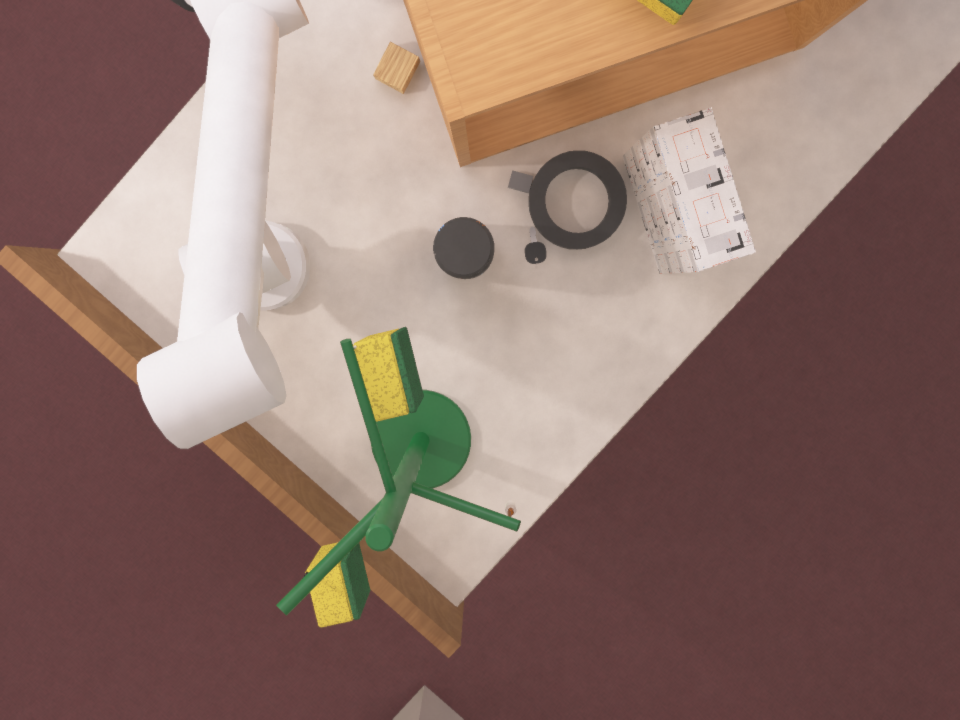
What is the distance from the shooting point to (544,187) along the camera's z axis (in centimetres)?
114.4

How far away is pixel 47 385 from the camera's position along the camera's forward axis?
1934 millimetres

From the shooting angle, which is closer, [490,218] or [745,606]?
[490,218]

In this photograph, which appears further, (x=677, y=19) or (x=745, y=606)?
(x=745, y=606)

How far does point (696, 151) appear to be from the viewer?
94.6 cm

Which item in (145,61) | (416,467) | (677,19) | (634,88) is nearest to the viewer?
(677,19)

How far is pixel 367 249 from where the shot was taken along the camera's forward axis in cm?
117.5

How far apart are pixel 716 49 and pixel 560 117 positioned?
19.6 centimetres

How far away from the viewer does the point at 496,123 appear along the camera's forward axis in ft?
3.770

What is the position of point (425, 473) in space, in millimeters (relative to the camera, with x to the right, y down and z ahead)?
(-65, 136, 1182)

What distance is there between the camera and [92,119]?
189.3 cm

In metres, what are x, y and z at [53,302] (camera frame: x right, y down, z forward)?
(-0.465, -0.063, 1.074)

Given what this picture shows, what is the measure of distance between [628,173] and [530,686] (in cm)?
119.5

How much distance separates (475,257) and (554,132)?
21.0 cm

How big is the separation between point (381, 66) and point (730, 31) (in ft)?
1.328

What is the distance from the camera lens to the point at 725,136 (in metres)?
1.162

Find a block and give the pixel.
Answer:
(396, 67)

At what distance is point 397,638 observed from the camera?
1.968 m
